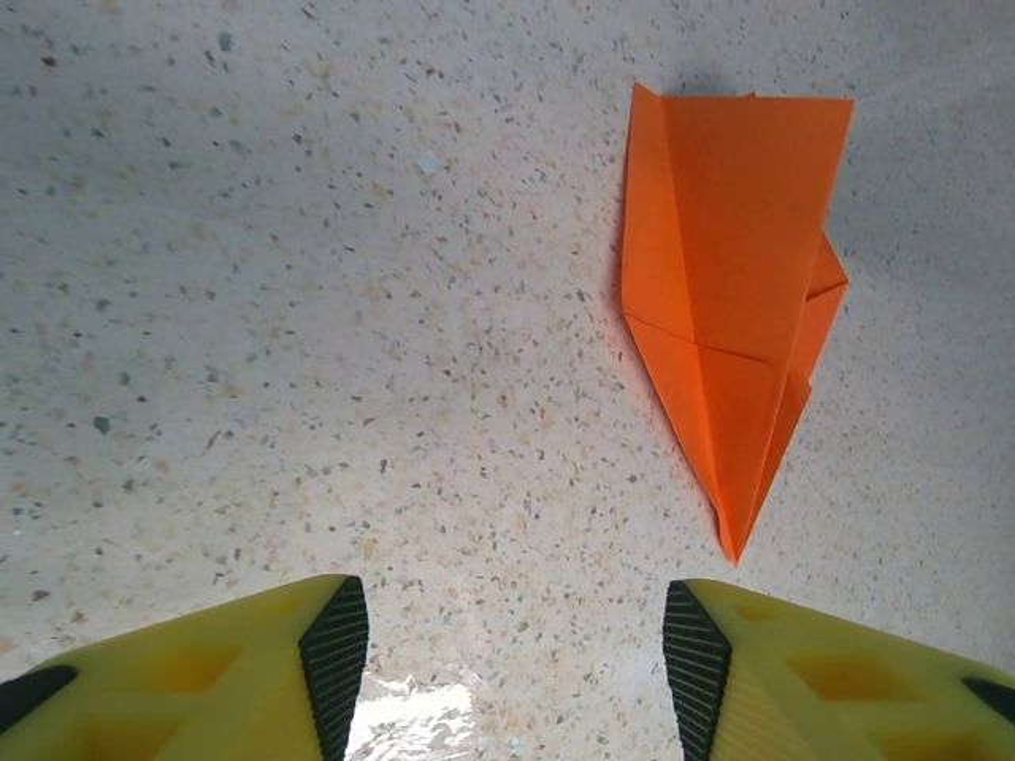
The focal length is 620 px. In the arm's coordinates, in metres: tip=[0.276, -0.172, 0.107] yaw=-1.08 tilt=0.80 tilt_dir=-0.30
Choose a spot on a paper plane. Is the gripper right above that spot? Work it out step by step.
Paper plane: at (731, 302)
Where the gripper would land: (313, 517)
Error right in the picture ≈ 0.159 m
Error up in the picture ≈ 0.074 m
Picture right, in the arm's axes = (cos(yaw), sin(yaw)) = (cos(-1.08), sin(-1.08)) = (0.471, -0.882)
Picture up, in the arm's axes = (-sin(yaw), cos(yaw)) = (0.882, 0.471)
Move = error right · picture right + error up · picture up = 0.159 · (0.471, -0.882) + 0.074 · (0.882, 0.471) = (0.140, -0.105) m
Goal = tip + move = (0.276, -0.172) + (0.140, -0.105) = (0.416, -0.277) m
Length of the move = √(0.140² + (-0.105)²) = 0.175 m
Lined up (within 0.02 m)? 0.175 ≥ 0.02, so no
